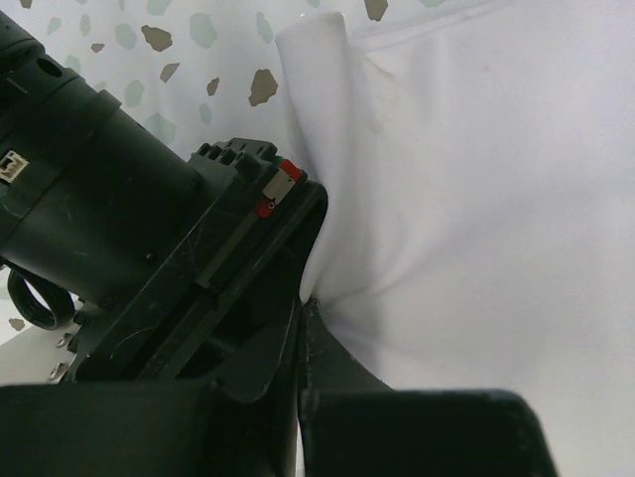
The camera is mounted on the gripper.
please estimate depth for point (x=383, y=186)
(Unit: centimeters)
18.2 cm
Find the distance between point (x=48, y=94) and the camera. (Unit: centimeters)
9.9 cm
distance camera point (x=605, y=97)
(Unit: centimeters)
16.9 cm
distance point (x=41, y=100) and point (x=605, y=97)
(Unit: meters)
0.211 m
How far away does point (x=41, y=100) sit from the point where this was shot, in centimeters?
9.7 cm
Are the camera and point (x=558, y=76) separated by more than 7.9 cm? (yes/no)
Yes
